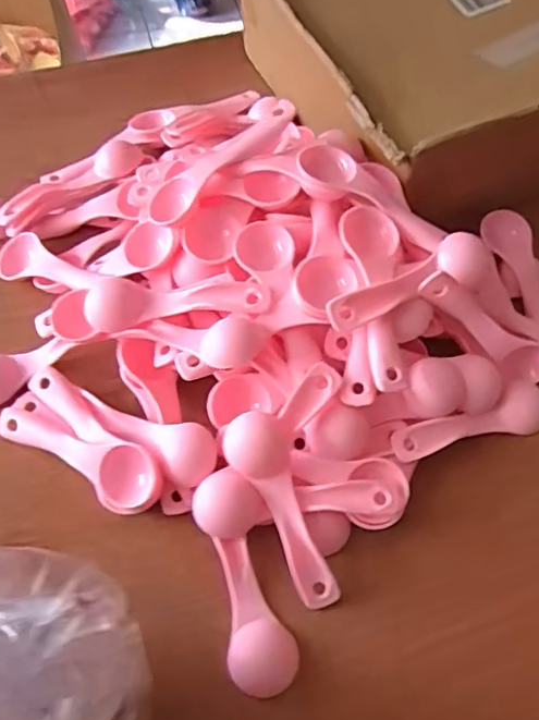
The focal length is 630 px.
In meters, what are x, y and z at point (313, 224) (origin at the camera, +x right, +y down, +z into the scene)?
(0.028, -0.084, 0.395)

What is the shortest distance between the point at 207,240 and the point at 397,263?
11.9cm

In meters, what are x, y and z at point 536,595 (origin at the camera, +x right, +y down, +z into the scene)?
(0.151, 0.133, 0.340)

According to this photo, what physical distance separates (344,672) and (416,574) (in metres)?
0.065

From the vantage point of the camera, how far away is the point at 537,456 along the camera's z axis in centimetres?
37.8

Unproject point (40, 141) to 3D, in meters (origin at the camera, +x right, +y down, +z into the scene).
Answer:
(-0.197, -0.189, 0.571)

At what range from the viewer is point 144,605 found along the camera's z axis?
13.53 inches

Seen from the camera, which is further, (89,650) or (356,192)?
(356,192)

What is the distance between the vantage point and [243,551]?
1.131 feet

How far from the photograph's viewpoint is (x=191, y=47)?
0.611 metres

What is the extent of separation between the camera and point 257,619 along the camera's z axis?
1.100 ft

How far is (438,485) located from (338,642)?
4.18 inches

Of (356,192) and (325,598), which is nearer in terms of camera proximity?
(325,598)

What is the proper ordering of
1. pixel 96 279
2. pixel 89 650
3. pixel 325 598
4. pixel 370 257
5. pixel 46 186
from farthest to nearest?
1. pixel 46 186
2. pixel 96 279
3. pixel 370 257
4. pixel 325 598
5. pixel 89 650

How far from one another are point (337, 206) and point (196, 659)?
27.1 cm

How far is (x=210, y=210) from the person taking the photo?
405 mm

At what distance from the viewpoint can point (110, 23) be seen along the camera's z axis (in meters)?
2.578

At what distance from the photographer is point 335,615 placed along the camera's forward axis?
336mm

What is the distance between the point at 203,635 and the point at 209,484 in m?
0.080

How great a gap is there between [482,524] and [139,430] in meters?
0.208

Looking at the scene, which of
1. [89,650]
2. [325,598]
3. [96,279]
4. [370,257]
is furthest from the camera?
[96,279]

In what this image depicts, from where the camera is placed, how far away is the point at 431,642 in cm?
32.8

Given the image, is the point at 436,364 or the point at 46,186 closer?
the point at 436,364
